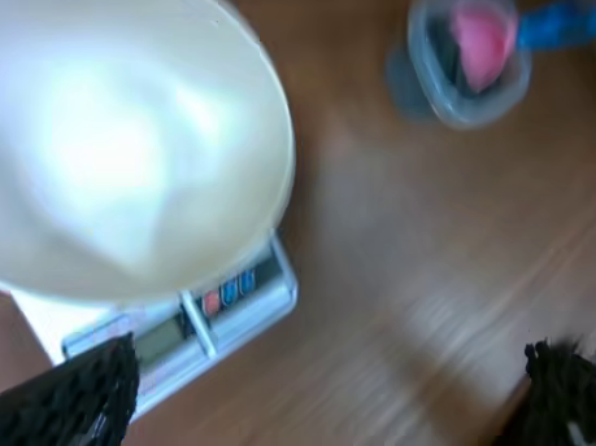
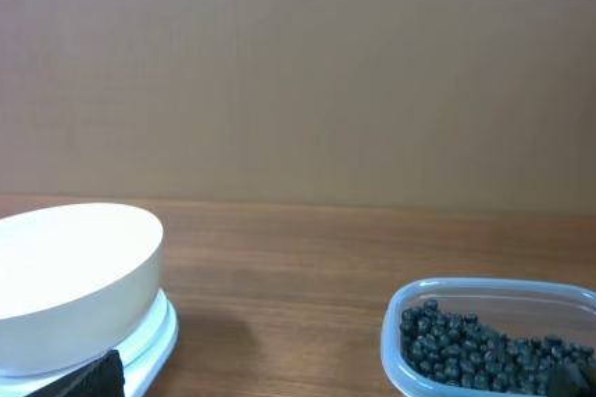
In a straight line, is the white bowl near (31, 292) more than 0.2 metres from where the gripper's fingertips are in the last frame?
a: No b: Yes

b: Yes

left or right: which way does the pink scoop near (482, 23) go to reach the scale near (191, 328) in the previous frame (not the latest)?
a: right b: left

b: left

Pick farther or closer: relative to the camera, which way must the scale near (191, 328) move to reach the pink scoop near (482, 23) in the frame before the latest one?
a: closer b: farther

b: farther

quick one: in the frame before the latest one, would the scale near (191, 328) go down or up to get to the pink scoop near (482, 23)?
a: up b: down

a: up

